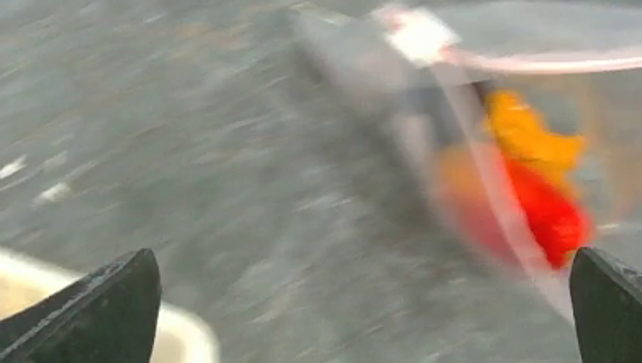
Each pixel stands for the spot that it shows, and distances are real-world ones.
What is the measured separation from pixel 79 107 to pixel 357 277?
0.18 metres

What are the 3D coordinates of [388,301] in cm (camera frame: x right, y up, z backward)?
(4.0, -7.0, -41.3)

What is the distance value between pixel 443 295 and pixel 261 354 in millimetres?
119

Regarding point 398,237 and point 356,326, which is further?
point 398,237

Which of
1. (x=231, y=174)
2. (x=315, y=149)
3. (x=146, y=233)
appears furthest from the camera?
(x=315, y=149)

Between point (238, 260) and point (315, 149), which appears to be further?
point (315, 149)

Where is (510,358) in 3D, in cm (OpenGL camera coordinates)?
(11.6, -10.8, -42.4)

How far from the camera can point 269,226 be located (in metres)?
0.41

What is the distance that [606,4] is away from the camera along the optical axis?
23.78 inches

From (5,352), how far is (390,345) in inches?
12.82

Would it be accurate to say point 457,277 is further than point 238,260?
Yes

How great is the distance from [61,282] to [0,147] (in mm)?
130

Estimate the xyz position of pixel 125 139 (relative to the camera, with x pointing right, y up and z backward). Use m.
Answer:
(-0.107, 0.023, -0.400)

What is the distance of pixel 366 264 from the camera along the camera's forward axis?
418mm

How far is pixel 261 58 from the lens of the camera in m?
0.45

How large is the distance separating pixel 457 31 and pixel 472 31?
15mm

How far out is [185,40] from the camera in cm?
44.0

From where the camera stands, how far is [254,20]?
0.46 metres

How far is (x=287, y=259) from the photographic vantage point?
402 mm

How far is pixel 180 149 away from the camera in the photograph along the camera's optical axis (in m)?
0.41

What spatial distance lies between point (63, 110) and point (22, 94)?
0.073ft

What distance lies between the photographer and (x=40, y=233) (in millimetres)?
364

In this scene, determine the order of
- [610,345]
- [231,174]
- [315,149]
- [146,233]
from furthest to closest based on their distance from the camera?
[315,149] → [231,174] → [146,233] → [610,345]
